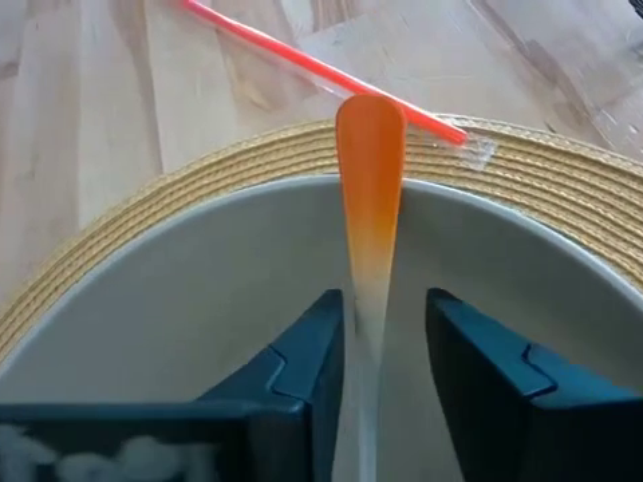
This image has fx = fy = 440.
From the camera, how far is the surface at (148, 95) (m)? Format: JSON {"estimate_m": 0.255}
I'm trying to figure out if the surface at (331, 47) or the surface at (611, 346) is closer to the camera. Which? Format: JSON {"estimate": "surface at (611, 346)"}
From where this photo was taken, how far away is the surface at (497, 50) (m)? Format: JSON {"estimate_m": 0.211}
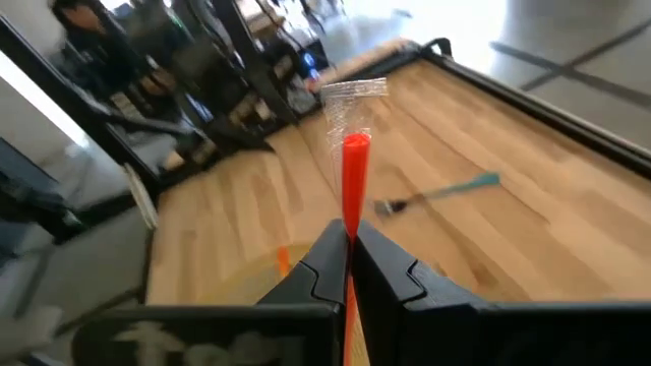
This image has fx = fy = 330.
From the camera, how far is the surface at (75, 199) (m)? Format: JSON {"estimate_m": 2.925}
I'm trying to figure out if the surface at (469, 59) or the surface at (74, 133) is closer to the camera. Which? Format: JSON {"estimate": "surface at (469, 59)"}
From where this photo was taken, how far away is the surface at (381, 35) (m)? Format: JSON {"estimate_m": 3.127}
